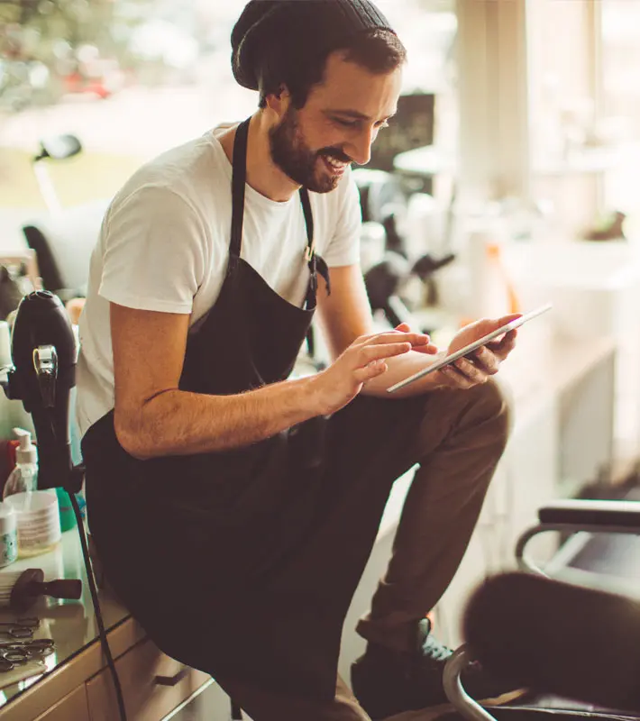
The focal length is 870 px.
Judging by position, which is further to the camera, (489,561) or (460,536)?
(489,561)

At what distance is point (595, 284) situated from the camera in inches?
102

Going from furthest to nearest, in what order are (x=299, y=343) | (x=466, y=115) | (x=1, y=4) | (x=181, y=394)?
(x=466, y=115), (x=1, y=4), (x=299, y=343), (x=181, y=394)

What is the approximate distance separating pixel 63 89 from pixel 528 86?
1512 mm

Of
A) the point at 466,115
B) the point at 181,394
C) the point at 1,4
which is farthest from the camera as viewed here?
the point at 466,115

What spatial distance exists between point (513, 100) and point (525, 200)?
1.11 ft

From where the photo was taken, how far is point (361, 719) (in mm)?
1221

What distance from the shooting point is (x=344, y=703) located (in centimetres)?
123

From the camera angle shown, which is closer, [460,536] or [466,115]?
[460,536]

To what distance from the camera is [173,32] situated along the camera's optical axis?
8.46 ft

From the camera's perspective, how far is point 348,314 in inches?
63.9

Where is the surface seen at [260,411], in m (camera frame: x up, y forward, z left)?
(-0.07, 1.22, 0.08)

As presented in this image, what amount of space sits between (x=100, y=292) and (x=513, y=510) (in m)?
1.42

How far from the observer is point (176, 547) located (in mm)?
1267

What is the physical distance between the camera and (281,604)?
1.26 meters

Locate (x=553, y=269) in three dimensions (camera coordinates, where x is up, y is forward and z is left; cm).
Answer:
(30, 282, -76)

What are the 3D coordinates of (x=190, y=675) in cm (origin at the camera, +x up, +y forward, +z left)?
(-49, 135, 20)

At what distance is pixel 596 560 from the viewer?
167 centimetres

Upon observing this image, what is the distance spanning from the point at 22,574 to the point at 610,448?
216 cm

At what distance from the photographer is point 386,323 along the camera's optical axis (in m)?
2.35

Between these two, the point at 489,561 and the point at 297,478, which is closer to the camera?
the point at 297,478

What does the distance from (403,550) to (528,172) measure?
1905 millimetres

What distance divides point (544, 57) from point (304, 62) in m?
2.05
